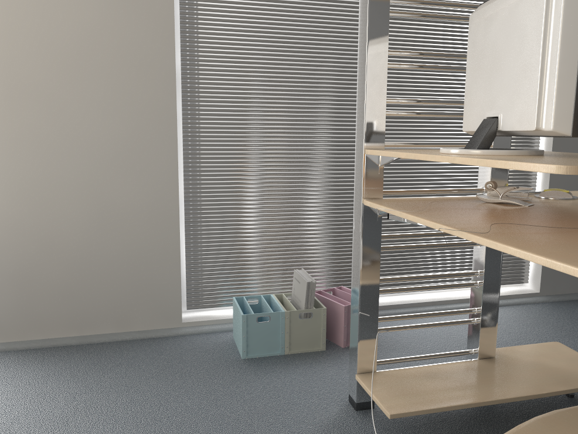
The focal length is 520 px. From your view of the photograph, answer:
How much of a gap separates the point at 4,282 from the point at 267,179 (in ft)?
4.07

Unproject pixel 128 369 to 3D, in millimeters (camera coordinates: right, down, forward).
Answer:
(-641, 608, 2076)

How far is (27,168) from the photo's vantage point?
7.14 ft

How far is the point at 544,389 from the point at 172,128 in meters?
1.75

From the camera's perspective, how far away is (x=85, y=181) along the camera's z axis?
2.24 meters

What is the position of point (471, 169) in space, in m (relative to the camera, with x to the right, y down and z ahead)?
(0.98, -0.25, 2.80)

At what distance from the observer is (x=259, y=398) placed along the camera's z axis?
186cm

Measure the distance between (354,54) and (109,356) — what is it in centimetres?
178

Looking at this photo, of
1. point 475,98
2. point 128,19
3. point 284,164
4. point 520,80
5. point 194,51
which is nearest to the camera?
point 520,80

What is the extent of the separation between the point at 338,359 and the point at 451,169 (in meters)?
1.22

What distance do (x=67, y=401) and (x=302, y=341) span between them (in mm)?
939

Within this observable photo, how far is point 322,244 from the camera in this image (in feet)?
8.68

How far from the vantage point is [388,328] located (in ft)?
5.88

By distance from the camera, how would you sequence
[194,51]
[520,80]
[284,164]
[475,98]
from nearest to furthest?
1. [520,80]
2. [475,98]
3. [194,51]
4. [284,164]

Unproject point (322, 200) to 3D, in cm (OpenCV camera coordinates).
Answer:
(17, -8, 261)

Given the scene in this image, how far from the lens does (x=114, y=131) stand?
2.24m

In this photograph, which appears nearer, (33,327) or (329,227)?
(33,327)

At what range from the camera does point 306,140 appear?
8.34ft

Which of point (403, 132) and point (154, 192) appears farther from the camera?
point (403, 132)

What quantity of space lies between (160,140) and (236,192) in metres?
0.43

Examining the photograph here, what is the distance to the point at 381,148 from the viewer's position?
1648 millimetres

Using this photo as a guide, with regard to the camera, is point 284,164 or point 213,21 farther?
point 284,164

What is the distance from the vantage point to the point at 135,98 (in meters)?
2.24
